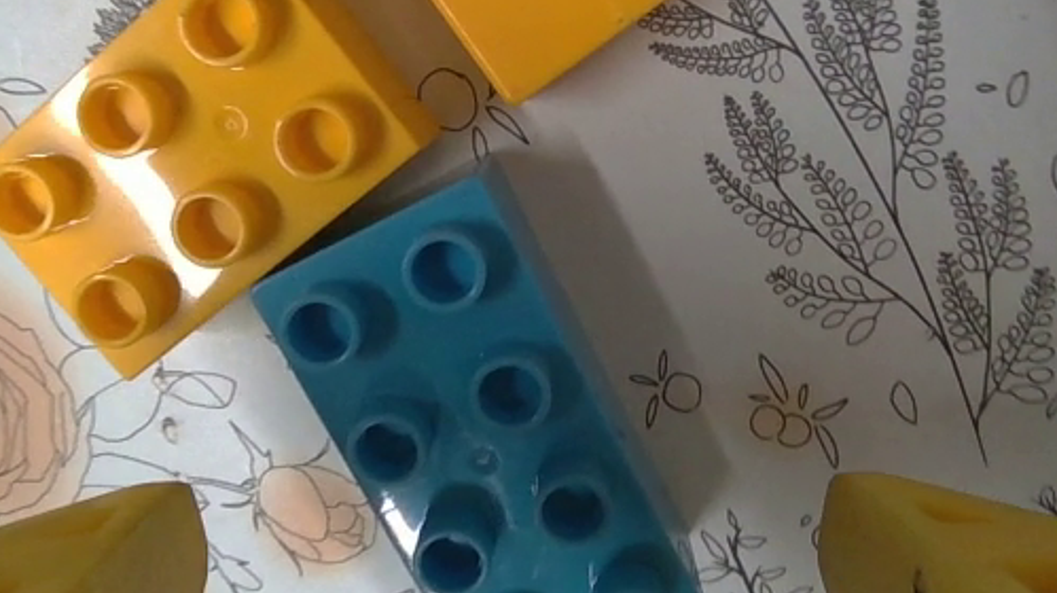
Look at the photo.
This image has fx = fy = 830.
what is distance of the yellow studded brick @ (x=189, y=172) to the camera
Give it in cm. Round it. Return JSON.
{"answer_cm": 10}
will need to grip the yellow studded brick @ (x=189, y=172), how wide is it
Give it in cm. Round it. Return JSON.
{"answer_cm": 3}
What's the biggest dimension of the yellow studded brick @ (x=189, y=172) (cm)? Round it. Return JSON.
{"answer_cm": 5}
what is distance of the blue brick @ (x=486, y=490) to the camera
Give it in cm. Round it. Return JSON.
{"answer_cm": 10}
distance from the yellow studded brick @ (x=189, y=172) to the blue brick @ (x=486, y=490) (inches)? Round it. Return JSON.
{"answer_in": 2}
